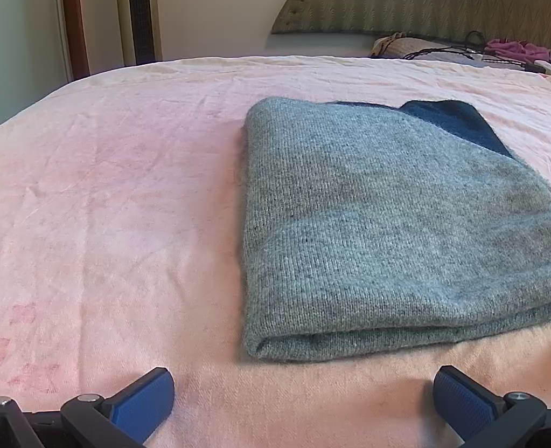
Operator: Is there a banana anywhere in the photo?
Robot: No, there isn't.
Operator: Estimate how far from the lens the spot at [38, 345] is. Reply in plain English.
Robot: The depth is 15.5 cm.
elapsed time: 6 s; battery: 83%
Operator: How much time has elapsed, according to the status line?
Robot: The elapsed time is 6 seconds.
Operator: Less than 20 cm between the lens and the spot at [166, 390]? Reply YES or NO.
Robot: YES
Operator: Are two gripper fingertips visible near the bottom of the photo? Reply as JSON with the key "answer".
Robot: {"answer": "yes"}
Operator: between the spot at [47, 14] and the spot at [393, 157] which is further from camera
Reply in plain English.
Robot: The spot at [47, 14] lies farther out.
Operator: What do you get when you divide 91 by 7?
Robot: Dividing 91 by 7 gives 13.
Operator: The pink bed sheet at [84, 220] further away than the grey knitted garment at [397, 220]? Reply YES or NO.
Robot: YES
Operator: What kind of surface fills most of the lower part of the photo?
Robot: A pale pink fabric sheet
